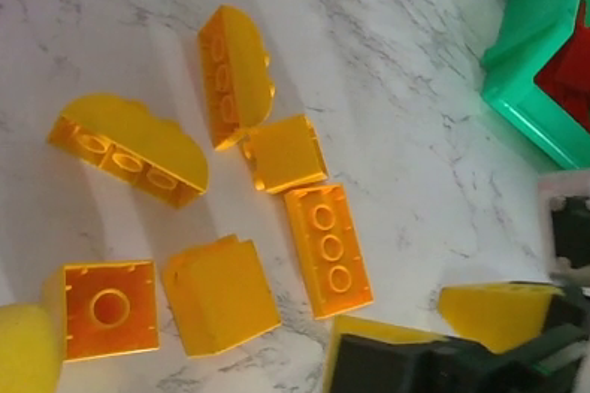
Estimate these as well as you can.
Someone directly in front of the camera, looking back at it, wants to face the curved orange lego at (112, 132). Should they turn right or left? Answer: right
To set a cup down right next to the green bin at (547, 127), which side of the image should it go on, right or left? Answer: right
If the camera rolled a full turn around its lens axis, which side of the image would the curved orange lego at (112, 132) be on, left or right? Answer: left
